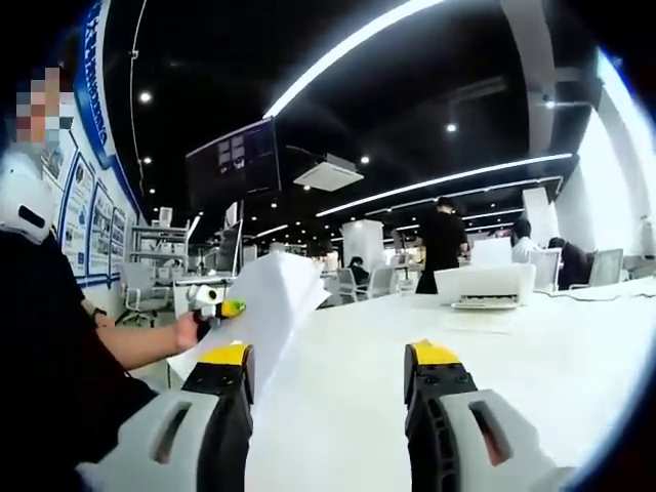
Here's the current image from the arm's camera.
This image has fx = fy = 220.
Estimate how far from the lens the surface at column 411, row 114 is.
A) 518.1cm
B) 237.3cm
B
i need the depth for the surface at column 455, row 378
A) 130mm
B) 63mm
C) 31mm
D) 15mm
B
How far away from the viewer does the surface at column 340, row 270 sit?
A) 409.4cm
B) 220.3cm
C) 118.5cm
A
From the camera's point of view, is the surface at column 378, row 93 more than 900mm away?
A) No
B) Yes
B
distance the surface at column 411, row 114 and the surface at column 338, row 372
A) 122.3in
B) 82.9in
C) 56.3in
A
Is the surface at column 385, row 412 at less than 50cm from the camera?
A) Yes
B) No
A
